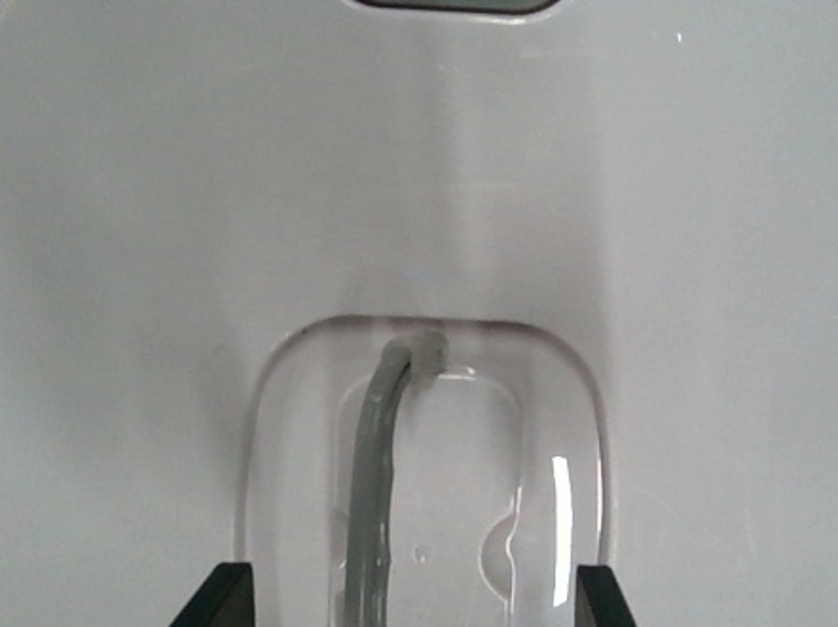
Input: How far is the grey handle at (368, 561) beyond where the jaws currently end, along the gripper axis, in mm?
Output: roughly 25 millimetres
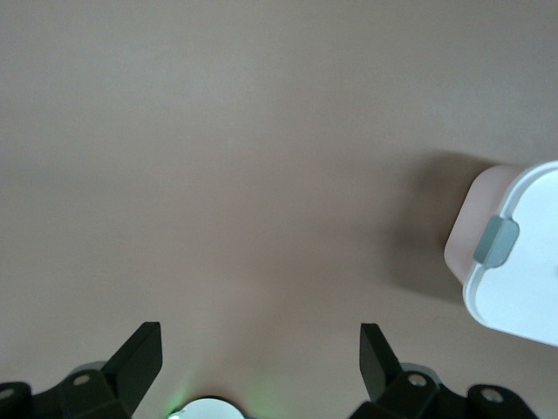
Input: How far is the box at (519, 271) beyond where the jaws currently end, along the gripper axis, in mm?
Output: roughly 274 millimetres
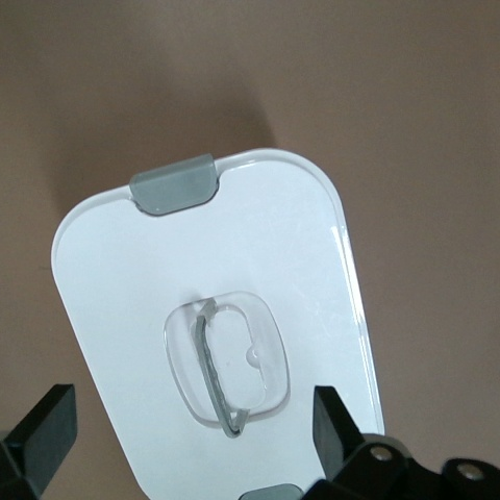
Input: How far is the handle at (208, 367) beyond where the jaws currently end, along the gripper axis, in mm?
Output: roughly 161 millimetres
